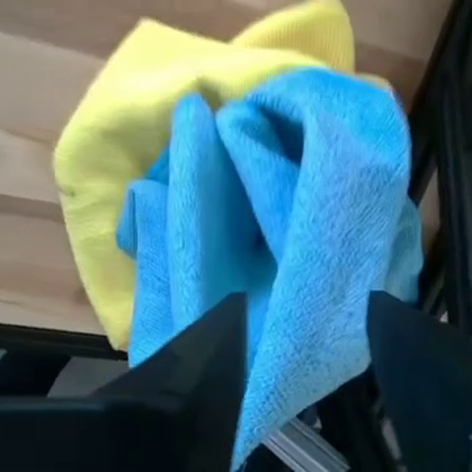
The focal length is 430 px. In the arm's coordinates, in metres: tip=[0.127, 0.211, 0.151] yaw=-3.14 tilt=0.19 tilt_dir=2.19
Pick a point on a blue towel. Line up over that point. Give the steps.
Blue towel: pixel (291, 223)
Where the gripper would land: (290, 231)
Gap right in the image ≈ 0.001 m
Gap up in the image ≈ 0.002 m
Image right, in the arm's axes = (cos(yaw), sin(yaw)) = (cos(-3.14), sin(-3.14)) = (-1.000, -0.002)
Image up, in the arm's axes = (-sin(yaw), cos(yaw)) = (0.002, -1.000)
Move = gap right × image right + gap up × image up = 0.001 × (-1.000, -0.002) + 0.002 × (0.002, -1.000) = (-0.001, -0.002) m
Goal = tip + move = (0.127, 0.211) + (-0.001, -0.002) = (0.126, 0.209) m
Length of the move = √((-0.001)² + (-0.002)²) = 0.002 m
Lined up to begin with (within 0.02 m)? 0.002 < 0.02, so yes
